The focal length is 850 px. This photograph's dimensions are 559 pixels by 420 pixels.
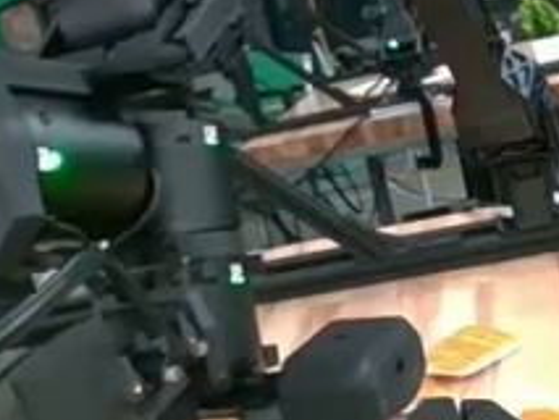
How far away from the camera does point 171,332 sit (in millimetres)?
313

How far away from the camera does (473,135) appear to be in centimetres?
70.6

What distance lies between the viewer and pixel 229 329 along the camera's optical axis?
34.6 centimetres

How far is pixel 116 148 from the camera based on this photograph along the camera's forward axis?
32.6cm

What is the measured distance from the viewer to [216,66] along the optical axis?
36.4 centimetres

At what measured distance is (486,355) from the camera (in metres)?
0.551

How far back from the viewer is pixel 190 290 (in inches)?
13.27

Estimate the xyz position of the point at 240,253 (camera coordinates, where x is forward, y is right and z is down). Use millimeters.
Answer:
(362, -15, 19)

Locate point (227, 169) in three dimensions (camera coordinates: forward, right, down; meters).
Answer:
(0.360, -0.020, -0.016)

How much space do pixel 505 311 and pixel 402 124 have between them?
1.134 meters

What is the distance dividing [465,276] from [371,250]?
0.310 feet

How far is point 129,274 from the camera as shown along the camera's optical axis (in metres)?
0.321

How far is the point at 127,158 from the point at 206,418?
0.108 meters

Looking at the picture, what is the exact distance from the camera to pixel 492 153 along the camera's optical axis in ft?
2.367

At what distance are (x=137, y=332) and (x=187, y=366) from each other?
2.6cm

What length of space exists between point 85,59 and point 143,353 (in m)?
0.125

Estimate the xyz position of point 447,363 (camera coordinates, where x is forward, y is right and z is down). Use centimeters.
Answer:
(55.2, 11.2, 10.1)
